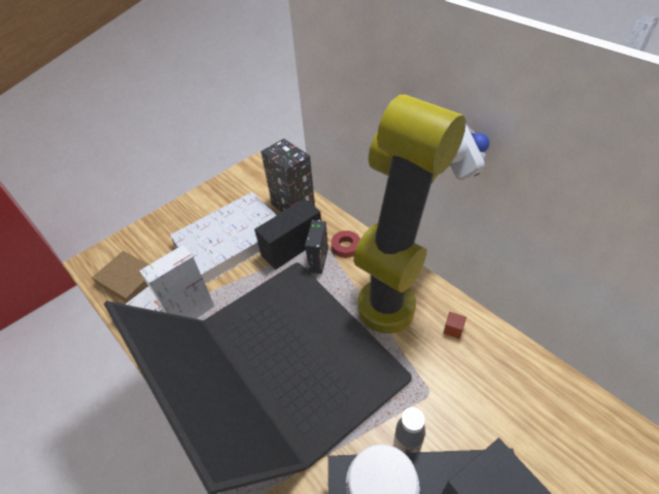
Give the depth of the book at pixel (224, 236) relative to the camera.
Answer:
Roughly 101.5 centimeters.
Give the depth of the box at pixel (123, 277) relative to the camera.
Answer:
Roughly 96.3 centimeters.
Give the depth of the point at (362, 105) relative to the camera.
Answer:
Roughly 111.0 centimeters.
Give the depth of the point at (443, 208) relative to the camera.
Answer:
Roughly 110.0 centimeters.
